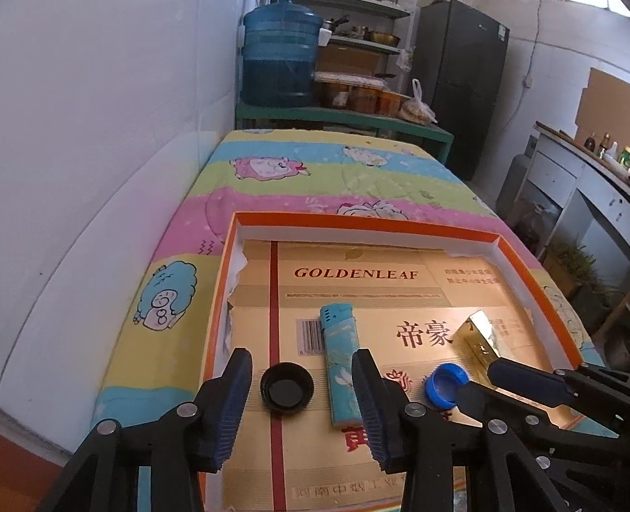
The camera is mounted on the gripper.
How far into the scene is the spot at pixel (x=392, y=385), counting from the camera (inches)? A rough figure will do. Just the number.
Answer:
4
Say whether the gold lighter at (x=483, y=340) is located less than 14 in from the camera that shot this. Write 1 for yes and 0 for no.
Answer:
1
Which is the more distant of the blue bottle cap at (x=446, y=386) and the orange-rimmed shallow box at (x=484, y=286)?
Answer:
orange-rimmed shallow box
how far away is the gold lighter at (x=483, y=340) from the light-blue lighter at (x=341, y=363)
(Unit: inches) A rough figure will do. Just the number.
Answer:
4
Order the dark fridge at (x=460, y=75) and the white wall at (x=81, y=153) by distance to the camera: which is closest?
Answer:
white wall
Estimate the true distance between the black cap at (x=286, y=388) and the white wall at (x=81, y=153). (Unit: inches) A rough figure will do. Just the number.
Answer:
8
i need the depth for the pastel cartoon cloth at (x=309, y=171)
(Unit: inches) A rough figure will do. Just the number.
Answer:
17
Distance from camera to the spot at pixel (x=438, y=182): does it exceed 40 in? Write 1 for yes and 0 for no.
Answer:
0
